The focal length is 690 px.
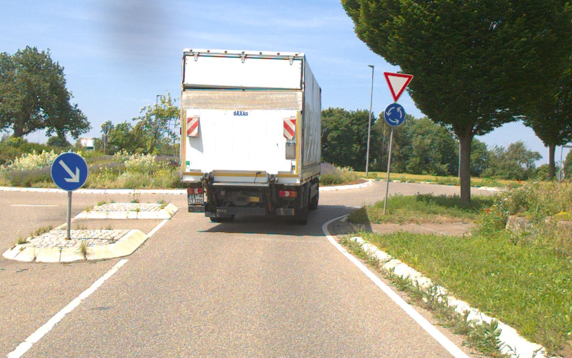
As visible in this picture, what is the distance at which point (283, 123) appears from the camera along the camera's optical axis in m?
13.9

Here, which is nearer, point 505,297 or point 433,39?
point 505,297

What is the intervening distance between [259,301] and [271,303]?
0.13 metres

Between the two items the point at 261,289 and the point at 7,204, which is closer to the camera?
the point at 261,289

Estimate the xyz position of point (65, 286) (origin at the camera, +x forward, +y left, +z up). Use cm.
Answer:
(828, 266, -123)

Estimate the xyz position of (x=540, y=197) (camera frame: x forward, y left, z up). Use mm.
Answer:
(12306, -4462, -310)

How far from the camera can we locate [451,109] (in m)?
19.7

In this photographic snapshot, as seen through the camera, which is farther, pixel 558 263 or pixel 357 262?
pixel 357 262

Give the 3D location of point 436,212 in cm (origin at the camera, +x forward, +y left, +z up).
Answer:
(1949, -418, -87)

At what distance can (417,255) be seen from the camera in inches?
385

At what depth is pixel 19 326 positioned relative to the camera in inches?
246

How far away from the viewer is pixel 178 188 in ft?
92.6

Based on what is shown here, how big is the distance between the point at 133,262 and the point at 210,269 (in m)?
1.37

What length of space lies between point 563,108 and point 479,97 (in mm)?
9006

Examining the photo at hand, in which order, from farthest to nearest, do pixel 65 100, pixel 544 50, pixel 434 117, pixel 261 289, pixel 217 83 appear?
pixel 65 100
pixel 434 117
pixel 544 50
pixel 217 83
pixel 261 289

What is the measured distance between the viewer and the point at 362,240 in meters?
12.6

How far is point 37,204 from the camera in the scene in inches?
860

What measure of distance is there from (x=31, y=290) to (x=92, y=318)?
1.71 metres

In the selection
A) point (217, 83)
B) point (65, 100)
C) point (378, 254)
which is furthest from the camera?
point (65, 100)

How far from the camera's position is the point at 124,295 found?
305 inches

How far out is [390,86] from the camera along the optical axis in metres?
18.5

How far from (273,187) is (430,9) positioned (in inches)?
304

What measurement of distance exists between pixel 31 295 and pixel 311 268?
3.84 m
